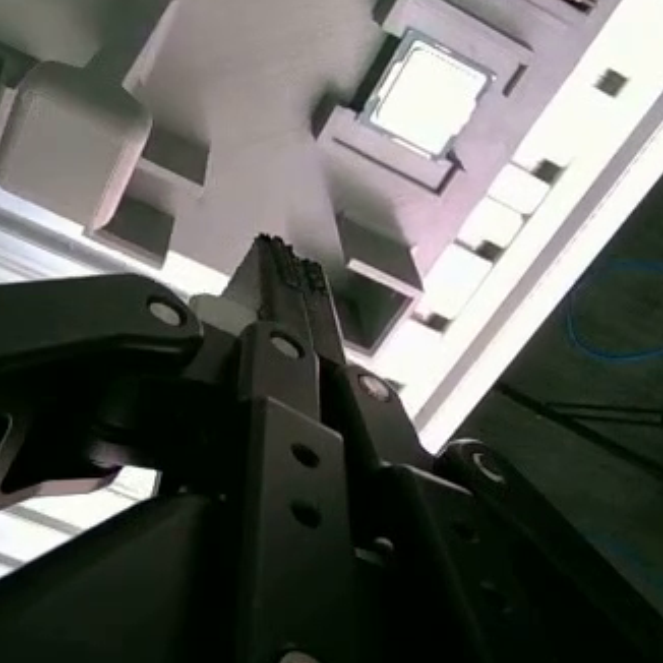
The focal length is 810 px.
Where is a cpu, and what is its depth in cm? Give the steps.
Location: (424, 88)
Edges: (401, 139), (451, 53)
Size in the image = sqrt((451 - 401)^2 + (139 - 53)^2) = 99 px
Real size ≈ 3.4 cm
Distance from the camera = focal length * real size / size in the image = 810 * 3.4 / 99 = 27.8 cm
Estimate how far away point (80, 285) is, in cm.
11.4
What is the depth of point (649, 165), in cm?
32.4
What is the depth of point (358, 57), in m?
0.299
